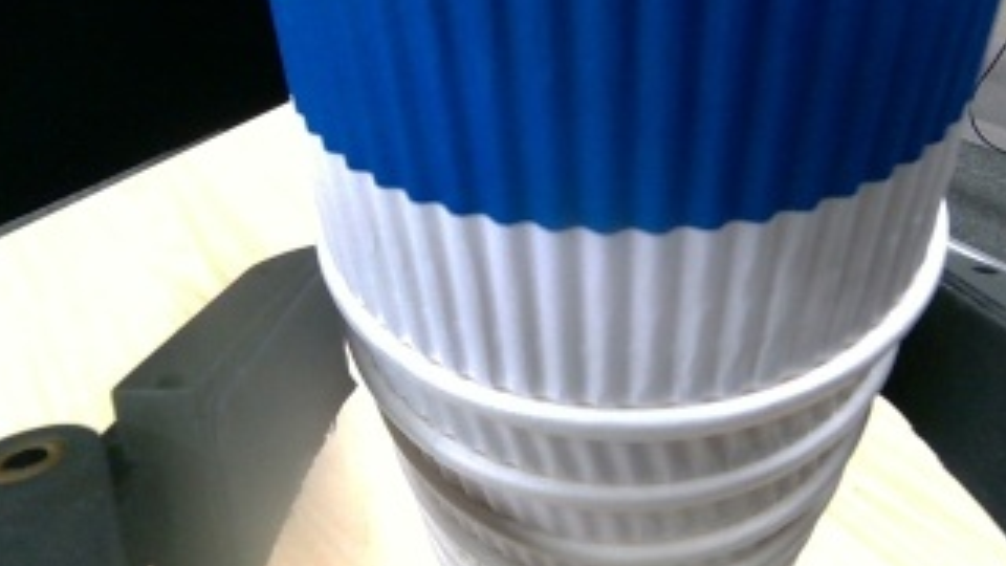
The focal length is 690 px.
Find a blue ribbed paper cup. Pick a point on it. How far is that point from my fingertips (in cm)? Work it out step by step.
Where the fingertips would meet: pixel (606, 277), depth ≈ 11.2 cm
Blue ribbed paper cup: pixel (633, 58), depth ≈ 3.9 cm
Forward = object depth − fingertip depth = 3.9 − 11.2 = -7.3 cm
Right of the fingertips ≈ -0.4 cm
Down from the fingertips ≈ -1.7 cm
Total distance = √(forward² + right² + down²) = √((-7.3)² + (-0.4)² + (-1.7)²) = 7.5 cm
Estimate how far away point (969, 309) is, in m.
0.08
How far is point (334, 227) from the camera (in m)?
0.06
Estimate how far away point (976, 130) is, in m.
1.52
